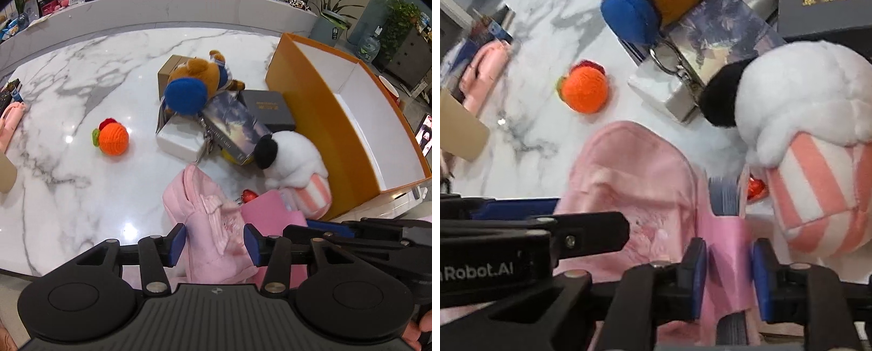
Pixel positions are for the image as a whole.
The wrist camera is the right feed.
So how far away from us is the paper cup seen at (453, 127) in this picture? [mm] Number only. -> 423
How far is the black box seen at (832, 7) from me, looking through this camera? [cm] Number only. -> 21.3
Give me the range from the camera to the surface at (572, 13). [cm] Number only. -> 48.6
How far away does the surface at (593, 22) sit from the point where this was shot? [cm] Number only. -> 43.9
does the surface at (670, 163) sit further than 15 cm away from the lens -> Yes
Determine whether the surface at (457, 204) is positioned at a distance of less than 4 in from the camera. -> No
